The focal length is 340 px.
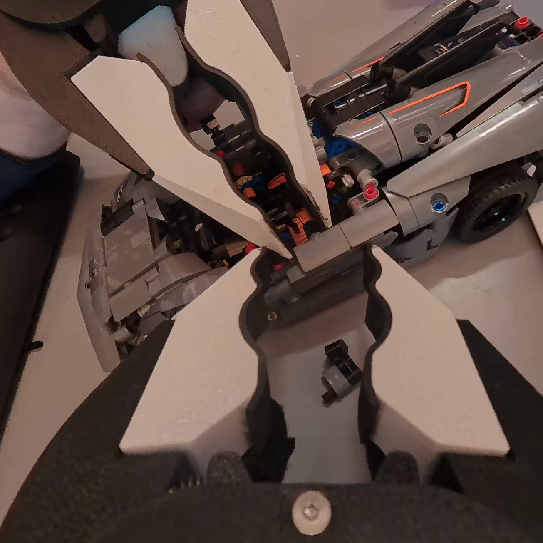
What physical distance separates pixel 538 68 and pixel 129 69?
16.7cm

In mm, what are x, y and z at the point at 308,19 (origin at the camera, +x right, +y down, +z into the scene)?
(39, -241, 326)

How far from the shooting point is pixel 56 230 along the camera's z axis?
0.939ft

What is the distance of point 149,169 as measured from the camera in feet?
0.453

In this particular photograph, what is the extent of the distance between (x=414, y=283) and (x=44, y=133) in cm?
27.8

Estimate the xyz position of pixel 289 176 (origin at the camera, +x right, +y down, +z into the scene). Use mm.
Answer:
(9, -41, 145)

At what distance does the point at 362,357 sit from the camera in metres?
0.172

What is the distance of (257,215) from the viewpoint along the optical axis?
142 millimetres

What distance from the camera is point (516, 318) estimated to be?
154mm

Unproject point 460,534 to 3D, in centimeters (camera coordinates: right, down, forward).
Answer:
(2.7, 3.7, 4.3)

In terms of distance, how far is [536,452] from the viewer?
5.4cm

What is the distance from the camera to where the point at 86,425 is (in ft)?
0.228

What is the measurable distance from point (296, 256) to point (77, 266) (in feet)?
0.636

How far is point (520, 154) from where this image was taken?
0.134m

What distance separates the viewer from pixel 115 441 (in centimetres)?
6.6
